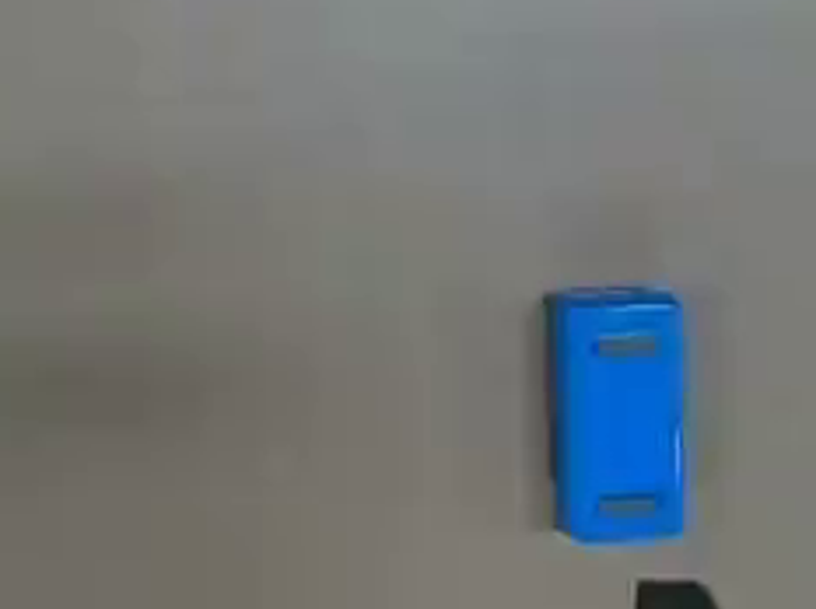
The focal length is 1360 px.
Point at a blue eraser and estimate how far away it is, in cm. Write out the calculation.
Pixel: (611, 337)
Edge pixels: (618, 288), (618, 540)
Apparent size = 540 - 288 = 252 px
True size ~ 11.3 cm
Distance = focal length * true size / apparent size = 1360 * 11.3 / 252 = 61.0 cm
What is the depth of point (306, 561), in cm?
62.9
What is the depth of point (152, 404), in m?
0.62
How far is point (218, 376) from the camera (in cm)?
62.2
